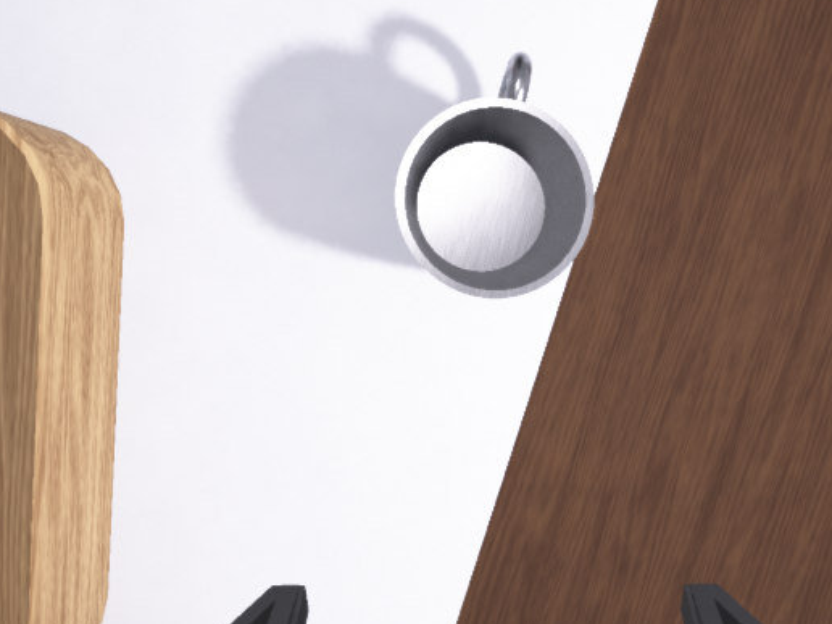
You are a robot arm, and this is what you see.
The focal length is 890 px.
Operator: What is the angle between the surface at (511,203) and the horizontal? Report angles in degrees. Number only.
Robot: 0
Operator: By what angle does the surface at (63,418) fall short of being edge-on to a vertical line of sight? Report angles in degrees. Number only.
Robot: 0
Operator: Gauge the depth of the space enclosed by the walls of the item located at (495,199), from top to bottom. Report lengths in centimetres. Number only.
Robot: 8.0
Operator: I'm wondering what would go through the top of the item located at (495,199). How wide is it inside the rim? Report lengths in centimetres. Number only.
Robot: 7.7
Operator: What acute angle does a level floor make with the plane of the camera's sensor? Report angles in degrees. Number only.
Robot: 4
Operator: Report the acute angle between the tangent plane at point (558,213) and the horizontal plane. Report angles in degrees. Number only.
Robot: 84
